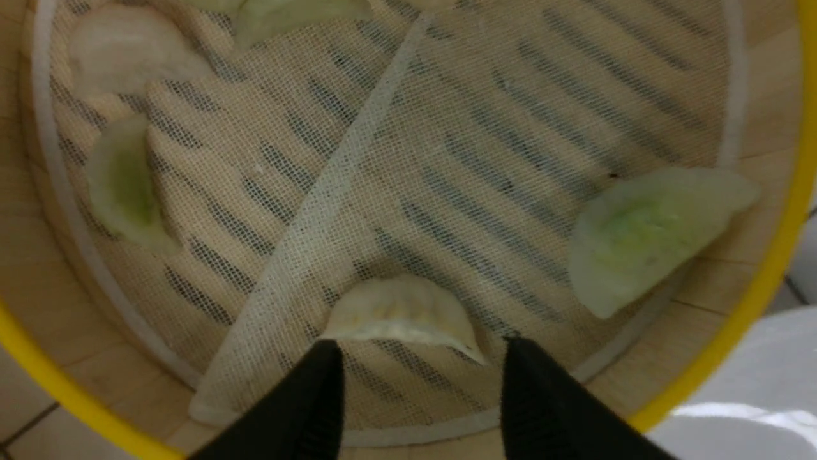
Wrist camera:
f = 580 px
Length of the green-filled dumpling at (644,236) (longest side) in centimetres?
The span of the green-filled dumpling at (644,236) along its longest direction is 5.6 cm.
Depth of the green-filled dumpling at (644,236) from the viewer in centimetres?
Seen from the camera, the green-filled dumpling at (644,236) lies at a depth of 17.6 cm.
How wide do my fingers need to spread to hold the green-filled dumpling at (644,236) in centimetres?
A gripper closing on the green-filled dumpling at (644,236) needs an opening of about 3.2 cm.
i need the depth for the pale pleated dumpling at (405,310)
Give it in centimetres.
Measured from the camera, the pale pleated dumpling at (405,310) is 18.2 cm away.
How much is the distance from the pale pleated dumpling at (405,310) to the green-filled dumpling at (644,236) in centimetres?
Measured in 3D, the distance from the pale pleated dumpling at (405,310) to the green-filled dumpling at (644,236) is 7.7 cm.
